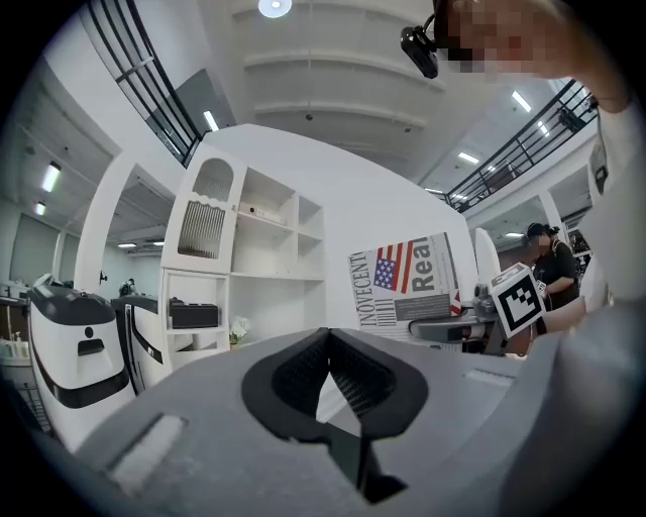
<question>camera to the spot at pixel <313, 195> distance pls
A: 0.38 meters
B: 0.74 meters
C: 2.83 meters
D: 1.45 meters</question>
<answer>D</answer>
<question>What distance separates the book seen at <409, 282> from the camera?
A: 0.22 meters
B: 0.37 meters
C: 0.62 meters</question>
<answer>A</answer>
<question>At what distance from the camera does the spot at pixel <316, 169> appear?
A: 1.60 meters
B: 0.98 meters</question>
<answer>A</answer>
